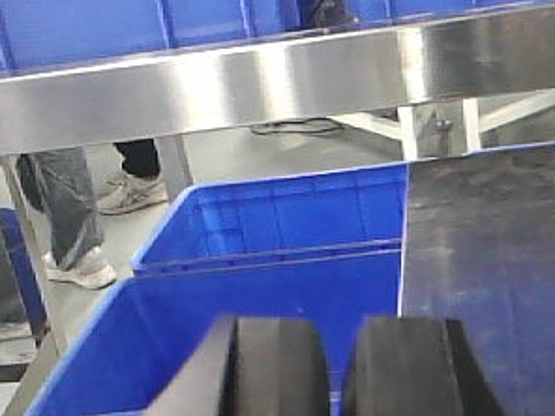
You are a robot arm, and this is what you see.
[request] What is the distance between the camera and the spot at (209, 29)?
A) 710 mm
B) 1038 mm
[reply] A) 710 mm
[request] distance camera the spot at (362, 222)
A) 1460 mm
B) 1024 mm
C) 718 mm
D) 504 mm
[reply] A) 1460 mm
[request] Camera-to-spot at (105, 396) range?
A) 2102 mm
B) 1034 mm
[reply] B) 1034 mm
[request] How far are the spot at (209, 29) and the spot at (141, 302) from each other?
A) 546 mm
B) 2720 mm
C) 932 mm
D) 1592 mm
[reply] A) 546 mm
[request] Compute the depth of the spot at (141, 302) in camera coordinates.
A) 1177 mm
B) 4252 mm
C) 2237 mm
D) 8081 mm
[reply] A) 1177 mm
